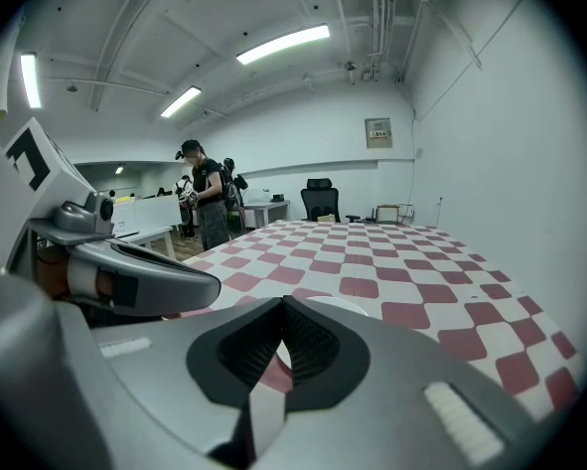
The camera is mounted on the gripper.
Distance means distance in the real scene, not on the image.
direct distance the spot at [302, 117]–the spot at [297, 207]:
1.81 m.
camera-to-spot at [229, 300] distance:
0.28 m.
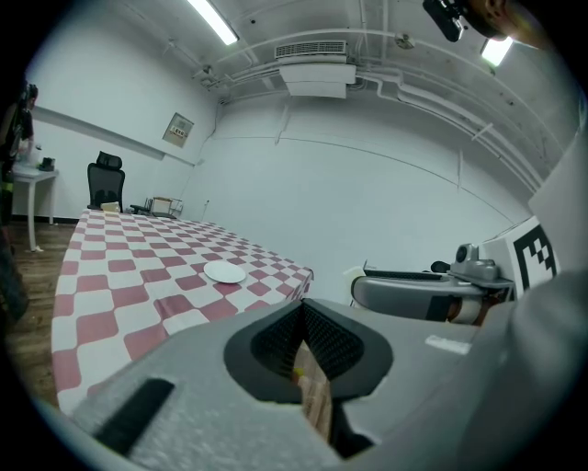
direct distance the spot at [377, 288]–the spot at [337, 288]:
1.61 m.
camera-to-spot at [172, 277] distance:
0.31 m.
